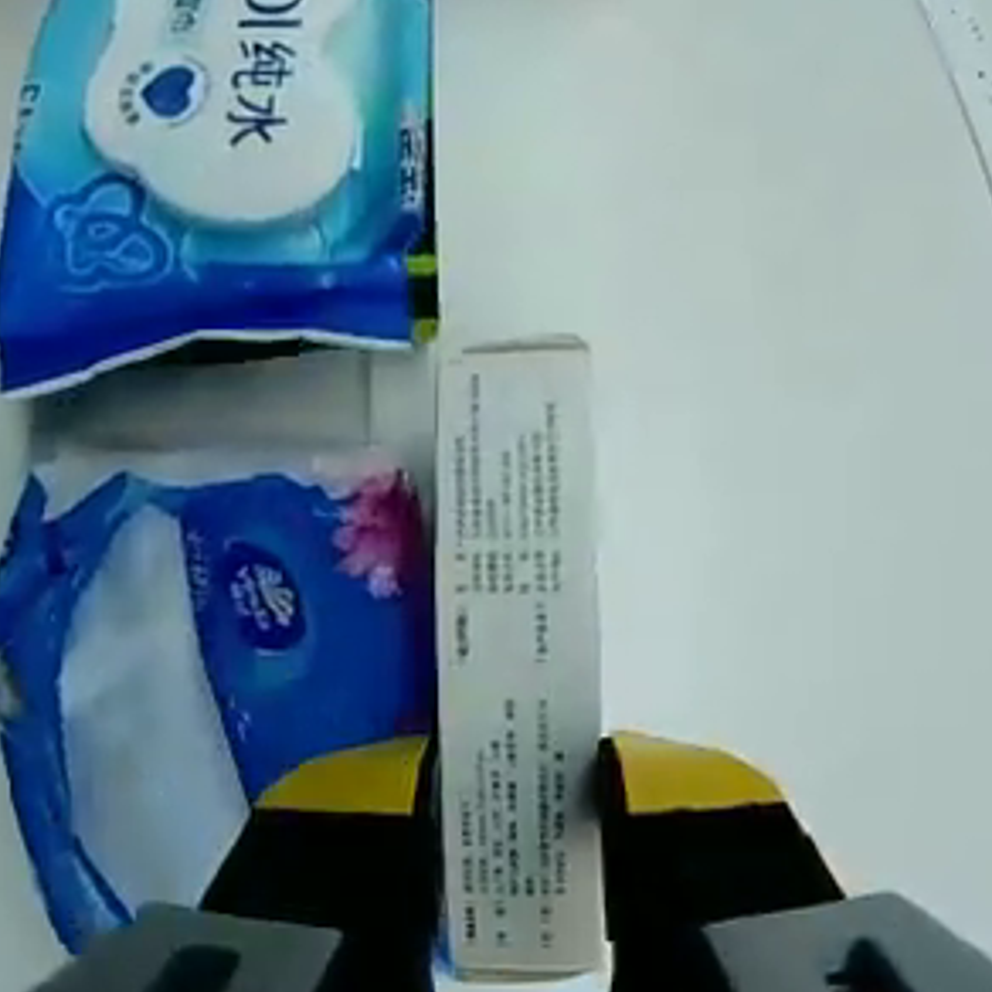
[request] Does the narrow white carton surpass 2 inches in width?
[reply] No
[request] Which has more distance from the camera: the blue wipes pack near (229,103) or the blue tissue pack near (157,677)?
[reply] The blue wipes pack
